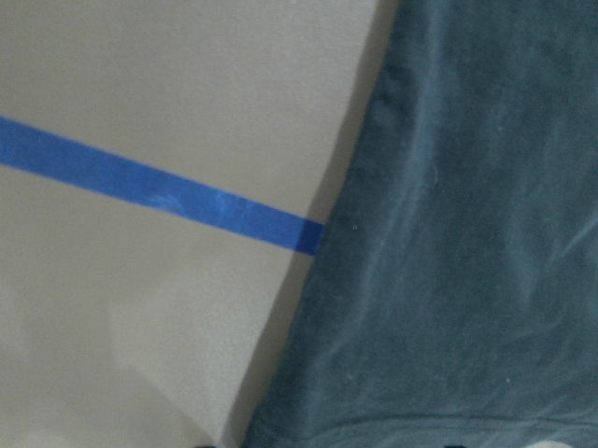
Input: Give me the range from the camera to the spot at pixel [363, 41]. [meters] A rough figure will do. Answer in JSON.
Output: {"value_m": 0.11}
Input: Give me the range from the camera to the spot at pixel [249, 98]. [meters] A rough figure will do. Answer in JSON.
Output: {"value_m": 0.11}
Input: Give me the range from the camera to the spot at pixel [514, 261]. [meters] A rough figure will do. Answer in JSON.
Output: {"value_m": 0.15}
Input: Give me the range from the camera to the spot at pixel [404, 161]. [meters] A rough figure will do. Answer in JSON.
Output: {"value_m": 0.12}
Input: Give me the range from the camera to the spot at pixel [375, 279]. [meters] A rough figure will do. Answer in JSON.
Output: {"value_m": 0.13}
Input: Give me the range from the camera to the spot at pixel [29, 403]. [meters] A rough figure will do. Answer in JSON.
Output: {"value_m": 0.12}
